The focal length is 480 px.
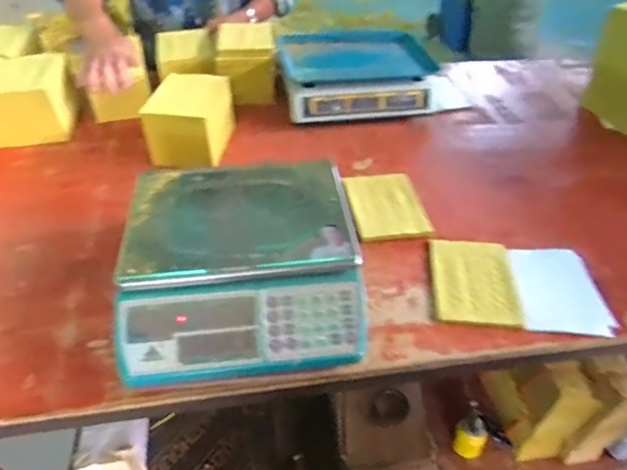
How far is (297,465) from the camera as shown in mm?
1015

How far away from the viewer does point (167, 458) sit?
1028mm

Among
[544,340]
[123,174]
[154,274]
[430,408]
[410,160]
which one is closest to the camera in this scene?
[154,274]

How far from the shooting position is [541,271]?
795mm

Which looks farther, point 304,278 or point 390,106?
point 390,106

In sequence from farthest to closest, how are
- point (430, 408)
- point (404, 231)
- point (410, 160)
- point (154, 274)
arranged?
point (430, 408)
point (410, 160)
point (404, 231)
point (154, 274)

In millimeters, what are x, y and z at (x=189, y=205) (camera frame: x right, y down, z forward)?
(-169, -41, 661)

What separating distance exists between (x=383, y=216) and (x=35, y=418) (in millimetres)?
555

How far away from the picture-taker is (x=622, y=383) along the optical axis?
931 millimetres

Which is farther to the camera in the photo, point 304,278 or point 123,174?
point 123,174

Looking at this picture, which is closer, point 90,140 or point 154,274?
point 154,274

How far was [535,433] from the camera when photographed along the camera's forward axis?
0.995m

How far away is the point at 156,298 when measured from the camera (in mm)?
569

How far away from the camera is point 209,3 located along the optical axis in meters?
1.228

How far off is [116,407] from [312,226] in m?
0.323

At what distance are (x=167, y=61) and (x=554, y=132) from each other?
830mm

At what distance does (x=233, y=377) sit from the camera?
1.868 ft

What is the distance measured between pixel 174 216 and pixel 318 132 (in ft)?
1.421

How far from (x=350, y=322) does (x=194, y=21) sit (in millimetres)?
1004

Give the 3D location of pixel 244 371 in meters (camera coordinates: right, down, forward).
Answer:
(-0.081, 0.160, 0.568)

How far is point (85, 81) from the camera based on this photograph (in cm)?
92.5

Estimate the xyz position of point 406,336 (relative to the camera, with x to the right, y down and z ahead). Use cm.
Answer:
(12.3, 13.5, 63.5)

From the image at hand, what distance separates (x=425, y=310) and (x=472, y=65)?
34.93 inches
